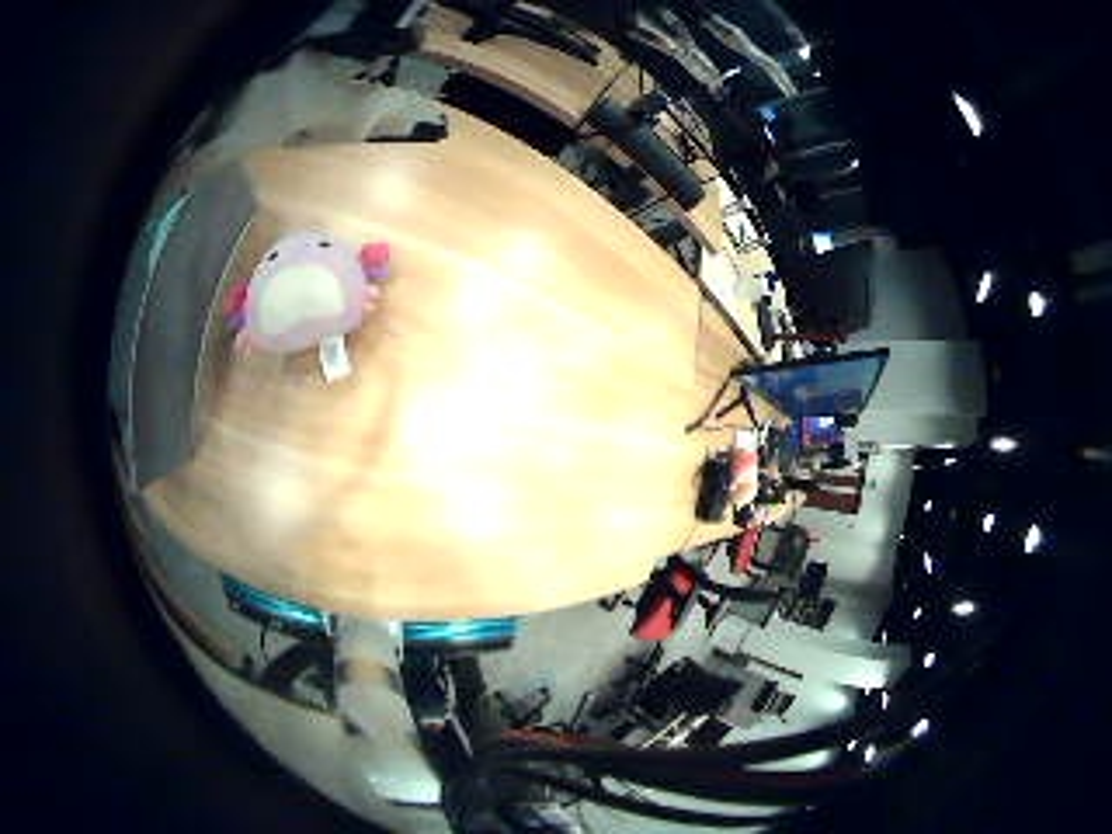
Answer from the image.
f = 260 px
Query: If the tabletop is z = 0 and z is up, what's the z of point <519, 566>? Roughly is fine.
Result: about 0cm
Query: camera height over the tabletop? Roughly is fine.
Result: about 32cm
